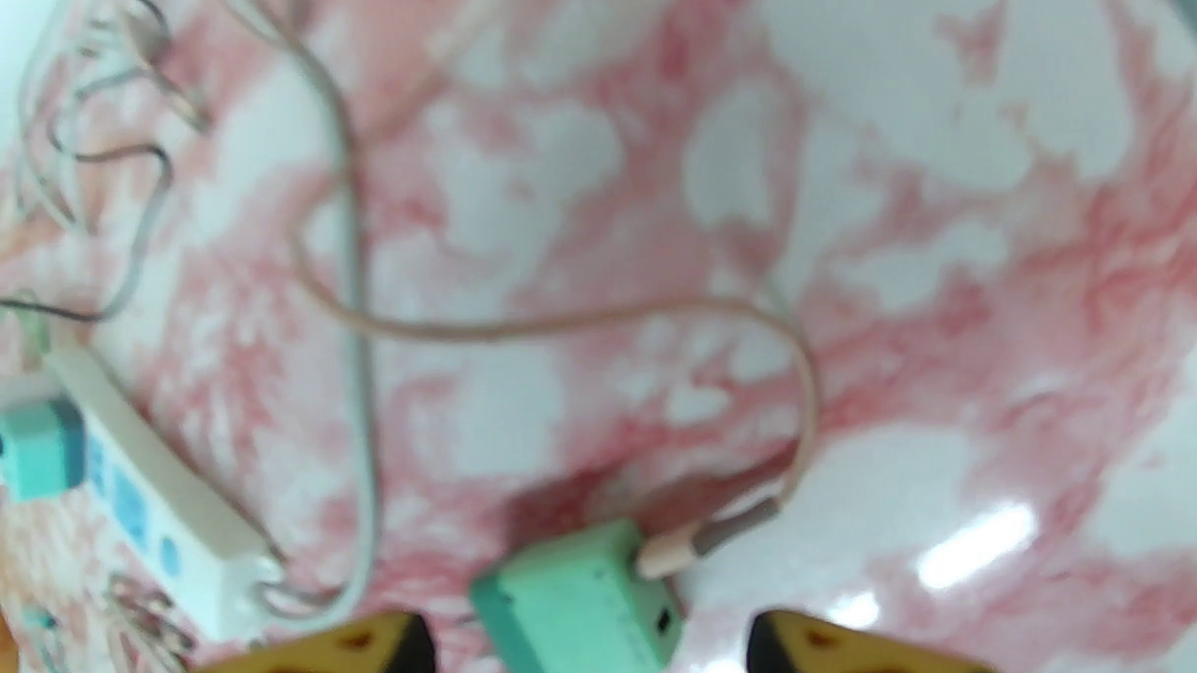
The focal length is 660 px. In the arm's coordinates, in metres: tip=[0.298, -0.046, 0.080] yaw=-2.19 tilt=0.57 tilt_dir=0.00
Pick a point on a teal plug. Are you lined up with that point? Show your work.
Teal plug: at (571, 619)
Where the gripper would land: (700, 527)
Offset right in the image ≈ -0.028 m
Offset up in the image ≈ -0.024 m
Image right, in the arm's axes = (cos(yaw), sin(yaw)) = (cos(-2.19), sin(-2.19)) = (-0.580, -0.814)
Image up, in the arm's axes = (-sin(yaw), cos(yaw)) = (0.814, -0.580)
Move = offset right · image right + offset up · image up = -0.028 · (-0.580, -0.814) + (-0.024) · (0.814, -0.580) = (-0.003, 0.037) m
Goal = tip + move = (0.298, -0.046) + (-0.003, 0.037) = (0.295, -0.009) m
Length of the move = √((-0.003)² + 0.037²) = 0.037 m
Lined up (within 0.02 m)? 0.037 ≥ 0.02, so no
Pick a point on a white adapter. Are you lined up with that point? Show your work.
White adapter: at (190, 538)
Where the gripper would land: (700, 527)
Offset right in the image ≈ -0.187 m
Offset up in the image ≈ -0.032 m
Image right, in the arm's axes = (cos(yaw), sin(yaw)) = (cos(-2.19), sin(-2.19)) = (-0.580, -0.814)
Image up, in the arm's axes = (-sin(yaw), cos(yaw)) = (0.814, -0.580)
Move = offset right · image right + offset up · image up = -0.187 · (-0.580, -0.814) + (-0.032) · (0.814, -0.580) = (0.082, 0.171) m
Goal = tip + move = (0.298, -0.046) + (0.082, 0.171) = (0.380, 0.125) m
Length of the move = √(0.082² + 0.171²) = 0.190 m
Lined up (within 0.02 m)? 0.190 ≥ 0.02, so no
